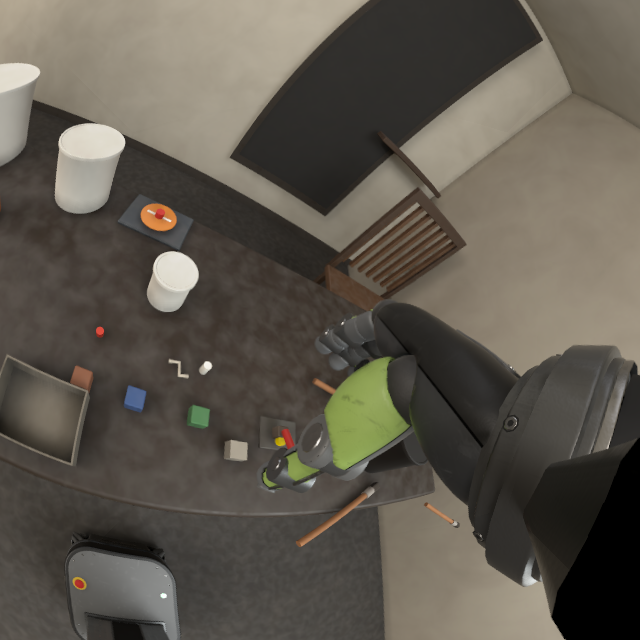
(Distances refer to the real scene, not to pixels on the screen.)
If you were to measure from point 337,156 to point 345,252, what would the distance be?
0.884 m

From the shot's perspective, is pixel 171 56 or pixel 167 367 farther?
pixel 171 56

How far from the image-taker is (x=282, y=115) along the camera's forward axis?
5.066 feet

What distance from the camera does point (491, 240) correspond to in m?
1.608

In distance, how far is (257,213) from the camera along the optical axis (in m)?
2.276

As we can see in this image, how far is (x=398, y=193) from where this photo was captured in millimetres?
2190

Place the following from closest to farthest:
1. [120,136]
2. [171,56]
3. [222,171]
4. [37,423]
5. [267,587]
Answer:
[37,423], [120,136], [267,587], [171,56], [222,171]

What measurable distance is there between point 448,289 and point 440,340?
192.7 cm

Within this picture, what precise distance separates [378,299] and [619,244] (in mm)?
1643

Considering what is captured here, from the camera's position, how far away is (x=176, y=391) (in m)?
0.456

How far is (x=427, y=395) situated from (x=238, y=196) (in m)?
2.445

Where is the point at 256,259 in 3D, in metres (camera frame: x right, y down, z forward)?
(-0.186, -0.177, 0.783)

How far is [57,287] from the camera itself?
14.11 inches

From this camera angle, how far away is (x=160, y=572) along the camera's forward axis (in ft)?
1.731

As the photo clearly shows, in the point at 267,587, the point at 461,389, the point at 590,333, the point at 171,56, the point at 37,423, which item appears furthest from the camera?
the point at 171,56

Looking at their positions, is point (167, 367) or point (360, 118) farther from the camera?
point (360, 118)

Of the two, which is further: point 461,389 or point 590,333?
point 590,333

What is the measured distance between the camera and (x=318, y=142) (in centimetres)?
173.4

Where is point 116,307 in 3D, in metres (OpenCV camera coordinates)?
(-0.397, -0.024, 0.440)

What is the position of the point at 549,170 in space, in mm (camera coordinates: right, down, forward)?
(1644, -1071, 1293)

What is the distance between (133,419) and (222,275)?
0.412 metres

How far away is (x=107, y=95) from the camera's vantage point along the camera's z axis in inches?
45.83

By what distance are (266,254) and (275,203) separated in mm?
529
